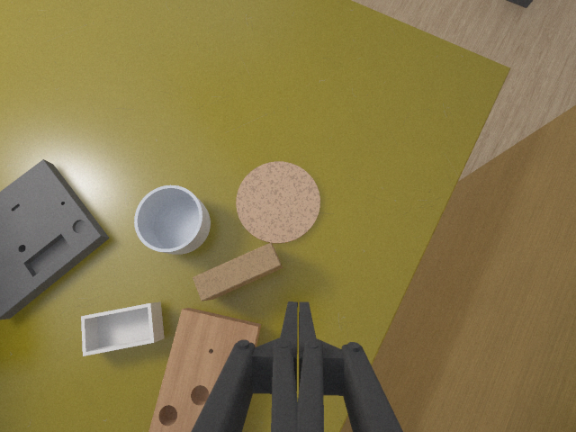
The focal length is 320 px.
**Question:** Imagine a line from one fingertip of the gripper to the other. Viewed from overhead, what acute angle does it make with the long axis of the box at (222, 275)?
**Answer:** 25 deg

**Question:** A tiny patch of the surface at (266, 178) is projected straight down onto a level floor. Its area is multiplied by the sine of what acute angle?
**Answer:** 90 deg

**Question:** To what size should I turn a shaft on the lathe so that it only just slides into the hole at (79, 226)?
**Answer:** 1.5 cm

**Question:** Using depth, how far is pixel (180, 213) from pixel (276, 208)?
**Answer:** 11.4 cm

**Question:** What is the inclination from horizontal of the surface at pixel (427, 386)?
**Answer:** 90 deg

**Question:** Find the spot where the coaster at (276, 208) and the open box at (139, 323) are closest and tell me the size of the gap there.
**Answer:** 12.5 cm

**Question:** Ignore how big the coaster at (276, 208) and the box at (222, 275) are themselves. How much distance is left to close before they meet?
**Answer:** 0.5 cm

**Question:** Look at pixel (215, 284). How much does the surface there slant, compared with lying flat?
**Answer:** 0 deg

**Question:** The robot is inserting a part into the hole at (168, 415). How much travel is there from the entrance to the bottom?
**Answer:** 1.5 cm

